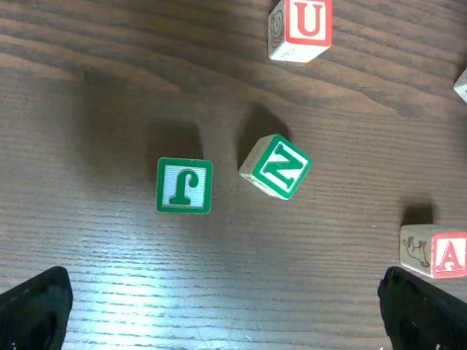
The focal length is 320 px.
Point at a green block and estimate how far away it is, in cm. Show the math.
Location: (185, 175)
Edges: (158, 184), (211, 187)
Apparent span = sqrt((211 - 158)**2 + (187 - 184)**2) = 53 px
Real span ~ 2.9 cm
Depth = focal length * real span / apparent span = 320 * 2.9 / 53 = 17.5 cm
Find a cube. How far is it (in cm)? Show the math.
Location: (433, 244)
Edges: (434, 224), (434, 278)
Apparent span = 278 - 224 = 54 px
Real span ~ 3.7 cm
Depth = focal length * real span / apparent span = 320 * 3.7 / 54 = 21.9 cm
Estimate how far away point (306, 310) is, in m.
0.226
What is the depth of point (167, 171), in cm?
17.5
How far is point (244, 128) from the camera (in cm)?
21.5
